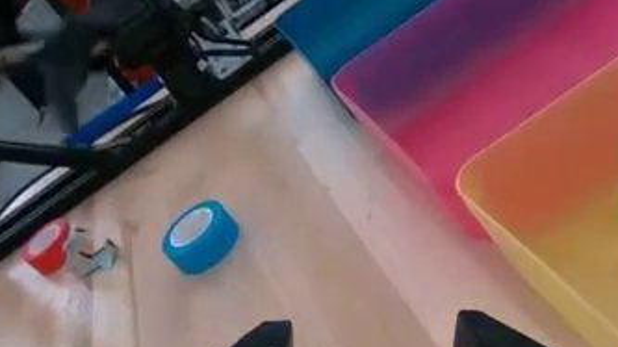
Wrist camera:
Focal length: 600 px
Is the blue tape at (199,238) further away from the camera than point (156,208)? -> No.
depth from camera for point (173,82)
Reply in plain English. -> Estimated at 72.9 centimetres.
how far apart the blue tape at (199,238) and point (110,247)
Reply in plain English. -> About 15.2 centimetres apart.
Depth-wise, which is further back, point (529,212) or point (117,26)? Reply in plain English. -> It's point (117,26).
